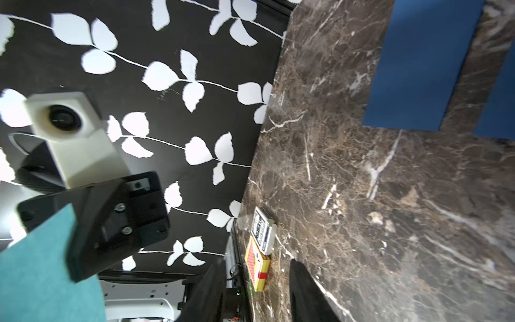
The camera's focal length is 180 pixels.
the blue paper located at (431, 27) ahead of fingertips along the tool axis	12.1 centimetres
tool-frame up/down offset to the blue paper located at (431, 27)	11.7 centimetres up
sideways alignment to the blue paper located at (431, 27)	14.6 centimetres right
